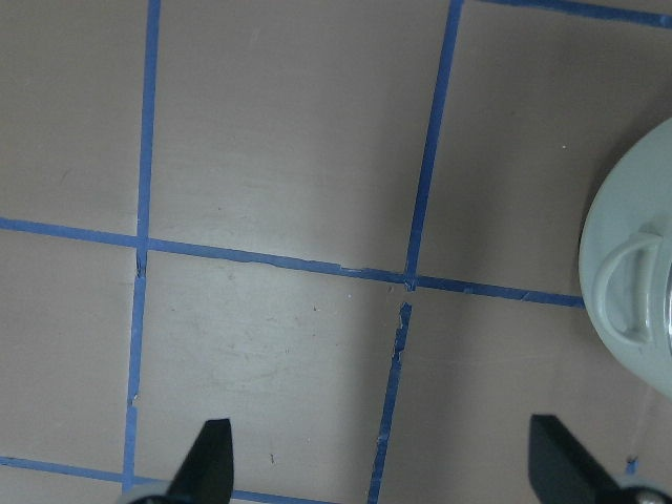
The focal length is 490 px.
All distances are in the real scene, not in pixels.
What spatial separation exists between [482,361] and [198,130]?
12.69 inches

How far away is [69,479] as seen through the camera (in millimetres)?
478

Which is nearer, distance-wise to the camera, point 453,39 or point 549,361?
point 453,39

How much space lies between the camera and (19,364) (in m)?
0.455

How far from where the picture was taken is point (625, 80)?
394mm

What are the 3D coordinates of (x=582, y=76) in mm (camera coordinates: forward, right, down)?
(395, 198, -144)

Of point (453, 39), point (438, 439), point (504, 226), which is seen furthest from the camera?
point (438, 439)

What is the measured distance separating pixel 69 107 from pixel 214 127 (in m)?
0.123

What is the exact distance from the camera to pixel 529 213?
0.417m

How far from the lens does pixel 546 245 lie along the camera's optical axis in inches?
16.63

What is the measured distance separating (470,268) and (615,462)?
239 mm

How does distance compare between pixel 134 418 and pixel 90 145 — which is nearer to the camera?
pixel 90 145

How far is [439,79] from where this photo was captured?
0.398 metres

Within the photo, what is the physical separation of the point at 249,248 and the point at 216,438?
305mm

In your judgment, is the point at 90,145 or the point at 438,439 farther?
the point at 438,439

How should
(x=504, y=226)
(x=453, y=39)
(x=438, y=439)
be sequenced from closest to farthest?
(x=453, y=39)
(x=504, y=226)
(x=438, y=439)

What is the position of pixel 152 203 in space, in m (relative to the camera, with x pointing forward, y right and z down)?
(0.423, -0.162, -0.044)

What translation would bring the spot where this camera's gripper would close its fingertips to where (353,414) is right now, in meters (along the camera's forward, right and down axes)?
(0.297, 0.001, 0.093)

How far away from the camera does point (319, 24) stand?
39.2cm

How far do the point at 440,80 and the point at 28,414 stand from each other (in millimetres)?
486

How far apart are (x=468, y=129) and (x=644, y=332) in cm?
20.0

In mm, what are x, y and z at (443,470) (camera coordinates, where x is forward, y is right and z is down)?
(467, 101, 208)

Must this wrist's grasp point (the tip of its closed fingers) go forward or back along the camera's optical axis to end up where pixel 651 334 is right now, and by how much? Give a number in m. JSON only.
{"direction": "forward", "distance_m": 0.147}

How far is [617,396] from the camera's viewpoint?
1.470 feet

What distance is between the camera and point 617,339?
31.0 cm

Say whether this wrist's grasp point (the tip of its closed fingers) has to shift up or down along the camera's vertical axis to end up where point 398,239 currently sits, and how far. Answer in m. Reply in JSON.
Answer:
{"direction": "up", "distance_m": 0.070}

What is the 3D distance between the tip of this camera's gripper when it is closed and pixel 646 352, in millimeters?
253
